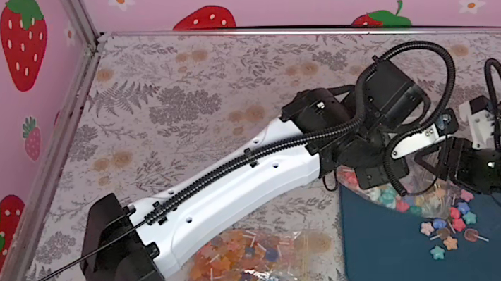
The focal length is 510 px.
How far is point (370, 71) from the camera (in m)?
0.587
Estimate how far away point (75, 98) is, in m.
1.185
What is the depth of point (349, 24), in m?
1.292
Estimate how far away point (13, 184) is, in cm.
102.3
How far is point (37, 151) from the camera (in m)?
1.053
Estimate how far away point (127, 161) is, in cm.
102.8
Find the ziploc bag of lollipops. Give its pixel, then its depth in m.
(243, 279), 0.860 m
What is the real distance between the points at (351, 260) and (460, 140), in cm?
29.1
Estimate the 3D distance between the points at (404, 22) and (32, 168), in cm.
89.5
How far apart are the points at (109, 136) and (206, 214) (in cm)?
67.9
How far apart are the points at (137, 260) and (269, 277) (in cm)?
47.3
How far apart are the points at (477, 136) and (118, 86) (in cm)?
77.5
